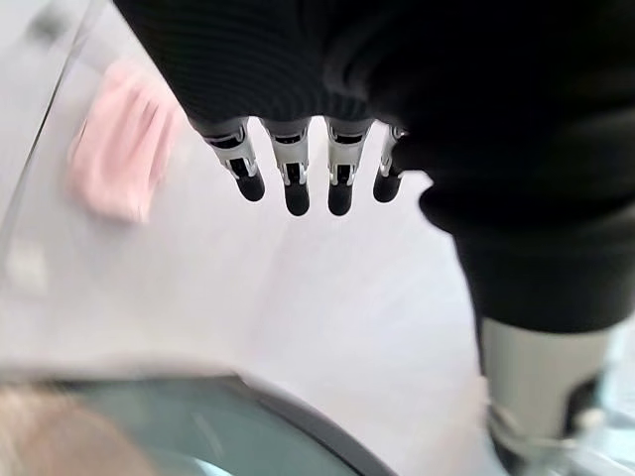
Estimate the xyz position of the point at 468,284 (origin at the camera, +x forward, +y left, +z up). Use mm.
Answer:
(66, -31, -6)

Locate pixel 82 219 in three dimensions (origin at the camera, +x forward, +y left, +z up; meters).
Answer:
(0.766, 0.596, 0.085)

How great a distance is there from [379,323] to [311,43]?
84.3 cm

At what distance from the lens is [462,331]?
711mm

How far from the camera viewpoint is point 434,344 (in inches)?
29.27

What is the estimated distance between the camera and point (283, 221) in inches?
45.60

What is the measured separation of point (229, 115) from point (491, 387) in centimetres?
10.3

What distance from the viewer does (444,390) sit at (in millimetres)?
698

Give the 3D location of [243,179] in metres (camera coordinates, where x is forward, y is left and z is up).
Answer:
(0.158, 0.041, 0.038)

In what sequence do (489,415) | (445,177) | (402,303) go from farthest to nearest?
(402,303)
(489,415)
(445,177)

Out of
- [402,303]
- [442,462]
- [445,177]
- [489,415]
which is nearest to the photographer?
[445,177]

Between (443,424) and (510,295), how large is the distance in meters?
0.754

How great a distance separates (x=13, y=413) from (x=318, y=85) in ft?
3.460

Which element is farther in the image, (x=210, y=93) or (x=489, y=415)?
(x=489, y=415)

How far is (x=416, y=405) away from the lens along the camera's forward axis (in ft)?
2.380

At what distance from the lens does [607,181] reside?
0.146ft

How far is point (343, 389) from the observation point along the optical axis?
0.856 m

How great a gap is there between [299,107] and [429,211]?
0.125ft

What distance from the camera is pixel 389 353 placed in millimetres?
806

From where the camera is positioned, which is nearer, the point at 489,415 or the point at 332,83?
the point at 332,83

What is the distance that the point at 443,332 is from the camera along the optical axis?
73.8 centimetres

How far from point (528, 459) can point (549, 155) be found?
102 mm
